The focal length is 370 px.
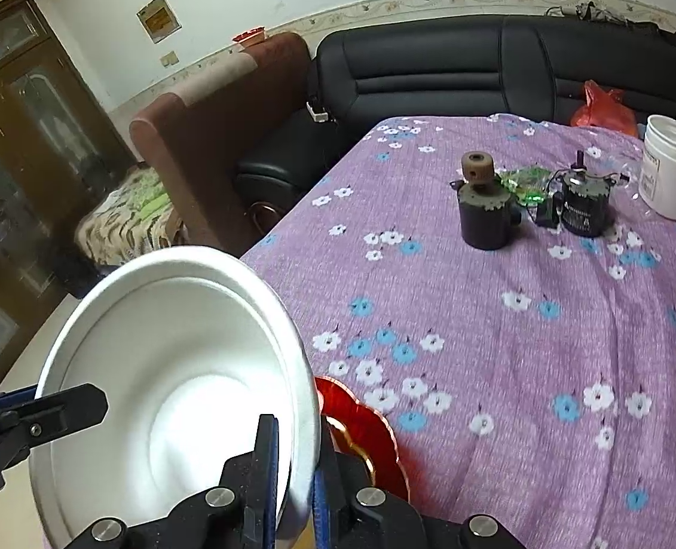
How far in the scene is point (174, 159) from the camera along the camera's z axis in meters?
1.18

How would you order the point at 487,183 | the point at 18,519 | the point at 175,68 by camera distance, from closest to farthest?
the point at 487,183
the point at 18,519
the point at 175,68

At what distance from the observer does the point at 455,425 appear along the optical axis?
0.820ft

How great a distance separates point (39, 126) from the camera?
207.1 cm

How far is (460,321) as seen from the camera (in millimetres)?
316

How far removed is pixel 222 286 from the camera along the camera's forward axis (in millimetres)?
135

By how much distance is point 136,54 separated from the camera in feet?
6.77

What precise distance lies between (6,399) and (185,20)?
2.44 meters

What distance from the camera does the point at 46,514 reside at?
0.315 ft

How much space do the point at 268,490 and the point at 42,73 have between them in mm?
3499

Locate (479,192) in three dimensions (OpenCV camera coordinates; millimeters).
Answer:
(148, -89, 358)

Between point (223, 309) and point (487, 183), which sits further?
point (487, 183)

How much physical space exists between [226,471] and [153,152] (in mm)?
1366

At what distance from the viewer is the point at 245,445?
0.444ft

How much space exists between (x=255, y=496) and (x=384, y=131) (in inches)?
26.22

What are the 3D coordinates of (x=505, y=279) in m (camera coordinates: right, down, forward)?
(0.164, 0.000, 0.335)

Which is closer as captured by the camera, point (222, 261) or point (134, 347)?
point (222, 261)

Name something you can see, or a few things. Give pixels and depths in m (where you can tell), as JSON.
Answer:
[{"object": "bowl", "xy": [171, 394], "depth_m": 0.156}, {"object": "gear", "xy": [478, 167], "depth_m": 0.335}, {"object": "black motor", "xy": [581, 209], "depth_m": 0.330}, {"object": "white jar", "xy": [672, 168]}]
